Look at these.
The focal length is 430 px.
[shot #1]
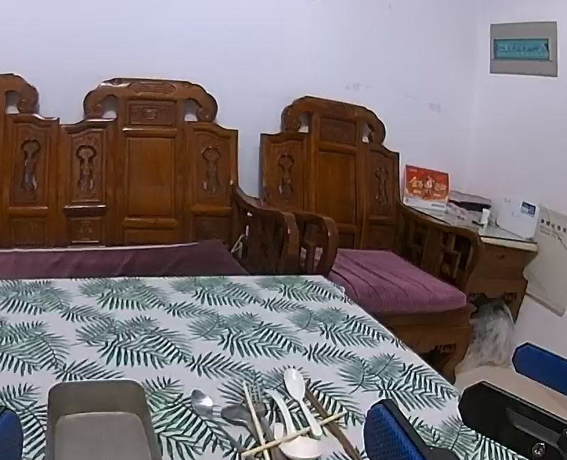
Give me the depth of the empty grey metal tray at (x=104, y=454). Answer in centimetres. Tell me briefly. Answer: Looks like 42 cm.
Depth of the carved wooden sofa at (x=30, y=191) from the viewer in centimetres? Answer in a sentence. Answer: It's roughly 139 cm from the lens.
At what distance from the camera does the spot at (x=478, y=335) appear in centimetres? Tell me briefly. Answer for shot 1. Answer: Roughly 185 cm from the viewpoint.
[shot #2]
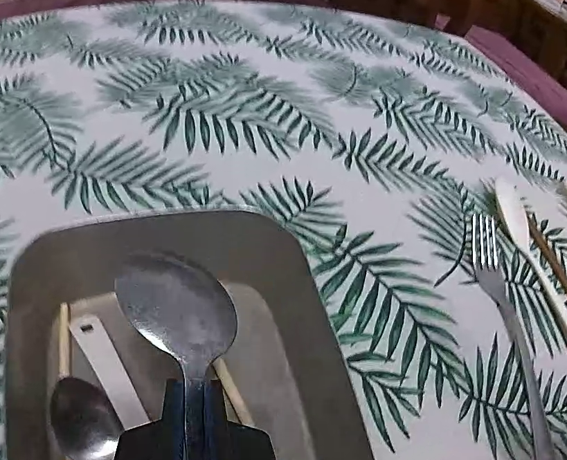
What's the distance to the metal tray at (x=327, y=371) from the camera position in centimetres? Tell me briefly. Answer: Maybe 16 cm.
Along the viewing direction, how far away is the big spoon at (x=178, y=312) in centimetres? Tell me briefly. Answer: Depth: 14 cm.
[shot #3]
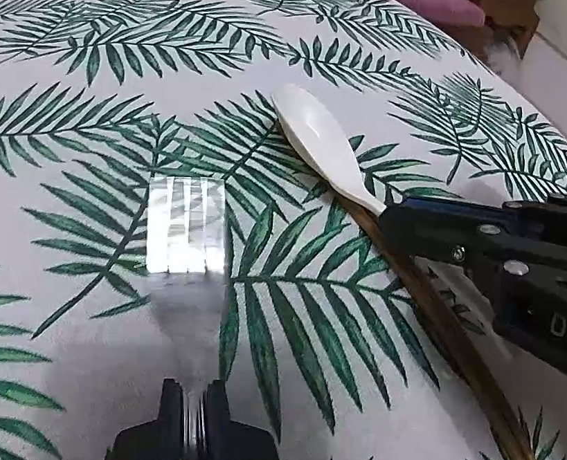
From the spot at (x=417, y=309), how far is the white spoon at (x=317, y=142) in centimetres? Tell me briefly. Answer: Somewhere around 8 cm.
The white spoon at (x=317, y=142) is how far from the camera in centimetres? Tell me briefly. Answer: Maybe 19 cm.
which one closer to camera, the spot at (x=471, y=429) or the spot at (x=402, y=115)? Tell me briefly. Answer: The spot at (x=471, y=429), it seems.
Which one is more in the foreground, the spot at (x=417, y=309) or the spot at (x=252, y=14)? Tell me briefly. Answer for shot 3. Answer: Looks like the spot at (x=417, y=309).
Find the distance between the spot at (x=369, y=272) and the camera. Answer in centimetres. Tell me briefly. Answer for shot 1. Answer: About 155 cm.
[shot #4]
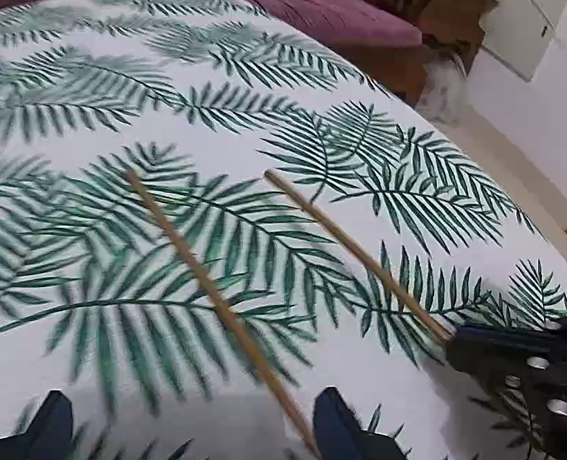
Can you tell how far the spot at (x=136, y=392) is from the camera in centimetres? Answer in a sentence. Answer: I'd estimate 16 cm.
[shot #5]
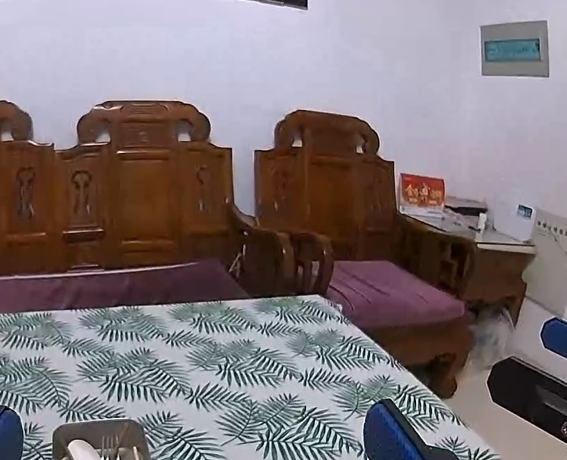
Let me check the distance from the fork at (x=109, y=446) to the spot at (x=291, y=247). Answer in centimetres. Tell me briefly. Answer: Roughly 80 cm.
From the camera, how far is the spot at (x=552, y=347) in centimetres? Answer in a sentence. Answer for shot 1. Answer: Its depth is about 171 cm.
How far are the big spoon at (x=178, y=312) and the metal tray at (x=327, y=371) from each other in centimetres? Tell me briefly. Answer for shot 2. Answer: About 6 cm apart.
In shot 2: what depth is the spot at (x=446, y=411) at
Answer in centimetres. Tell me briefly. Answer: Close to 20 cm.
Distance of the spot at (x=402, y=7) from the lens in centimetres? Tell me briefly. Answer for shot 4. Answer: 114 cm from the camera.
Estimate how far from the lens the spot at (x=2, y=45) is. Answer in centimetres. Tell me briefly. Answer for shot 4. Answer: Roughly 36 cm from the viewpoint.
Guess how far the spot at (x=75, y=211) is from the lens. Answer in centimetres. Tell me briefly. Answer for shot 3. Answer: Roughly 16 cm from the viewpoint.
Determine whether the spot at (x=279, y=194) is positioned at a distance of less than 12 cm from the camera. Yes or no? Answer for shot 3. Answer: no
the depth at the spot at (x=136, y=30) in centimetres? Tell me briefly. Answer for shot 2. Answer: Roughly 45 cm.
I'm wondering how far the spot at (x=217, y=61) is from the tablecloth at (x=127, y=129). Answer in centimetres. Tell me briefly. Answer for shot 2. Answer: Just about 15 cm.
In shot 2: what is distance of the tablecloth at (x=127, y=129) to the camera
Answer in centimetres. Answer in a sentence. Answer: It's about 31 cm away.
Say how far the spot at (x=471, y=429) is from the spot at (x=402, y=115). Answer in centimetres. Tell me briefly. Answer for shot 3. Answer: approx 19 cm
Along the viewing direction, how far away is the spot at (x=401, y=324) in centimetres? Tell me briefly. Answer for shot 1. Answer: Around 136 cm.
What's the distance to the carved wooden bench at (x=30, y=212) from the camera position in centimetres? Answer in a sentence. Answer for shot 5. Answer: I'd say 140 cm.
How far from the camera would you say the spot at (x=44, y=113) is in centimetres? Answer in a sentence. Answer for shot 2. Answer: It's roughly 31 cm from the lens.
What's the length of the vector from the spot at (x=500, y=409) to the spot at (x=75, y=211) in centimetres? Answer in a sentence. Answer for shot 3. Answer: It comes to 19 cm.
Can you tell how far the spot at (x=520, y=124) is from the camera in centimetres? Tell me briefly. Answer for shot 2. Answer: About 49 cm from the camera.
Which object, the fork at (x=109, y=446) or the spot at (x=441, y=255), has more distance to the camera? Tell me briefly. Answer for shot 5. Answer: The spot at (x=441, y=255), I'd say.
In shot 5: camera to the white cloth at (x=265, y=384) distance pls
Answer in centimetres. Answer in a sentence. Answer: That's 72 cm.
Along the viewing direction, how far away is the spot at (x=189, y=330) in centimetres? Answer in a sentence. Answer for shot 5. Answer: It's 89 cm away.
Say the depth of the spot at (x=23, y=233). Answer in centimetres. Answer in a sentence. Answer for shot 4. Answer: I'd say 20 cm.
